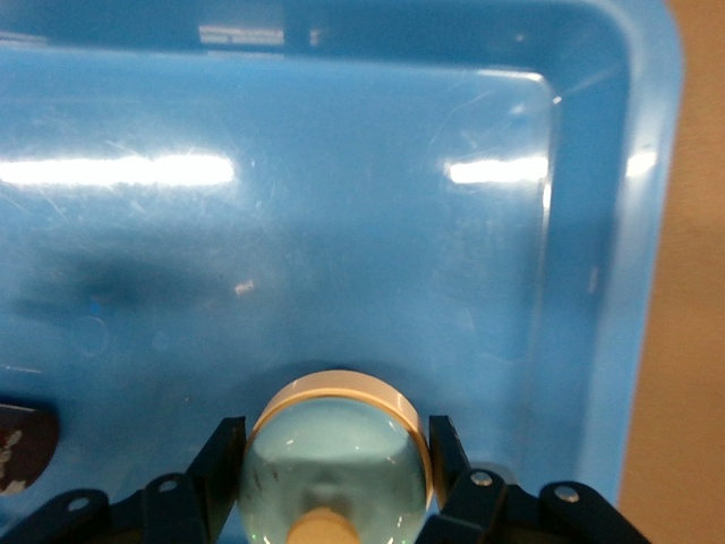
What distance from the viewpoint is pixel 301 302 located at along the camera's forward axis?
16.7 cm

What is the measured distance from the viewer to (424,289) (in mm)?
164

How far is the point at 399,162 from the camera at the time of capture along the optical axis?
158 millimetres

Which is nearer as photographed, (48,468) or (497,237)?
(497,237)

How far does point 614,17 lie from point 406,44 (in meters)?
0.062

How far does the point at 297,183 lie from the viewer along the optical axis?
0.529 ft

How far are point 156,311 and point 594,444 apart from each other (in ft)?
0.535

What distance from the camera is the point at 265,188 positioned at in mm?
162

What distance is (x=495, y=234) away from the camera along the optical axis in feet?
0.525

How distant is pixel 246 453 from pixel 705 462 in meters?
0.175

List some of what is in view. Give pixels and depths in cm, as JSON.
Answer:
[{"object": "light blue bell", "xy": [337, 465], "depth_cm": 12.4}, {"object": "tray floor", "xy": [339, 260], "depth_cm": 16.4}]

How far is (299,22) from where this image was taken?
0.461 ft

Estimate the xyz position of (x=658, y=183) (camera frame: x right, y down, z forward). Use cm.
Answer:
(8.6, -2.7, 12.8)

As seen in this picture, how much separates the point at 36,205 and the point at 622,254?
8.17 inches

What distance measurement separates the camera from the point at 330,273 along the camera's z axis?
16.5cm

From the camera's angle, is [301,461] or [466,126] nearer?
[301,461]

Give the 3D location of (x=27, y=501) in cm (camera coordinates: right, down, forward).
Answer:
(-14.4, 9.7, 18.5)
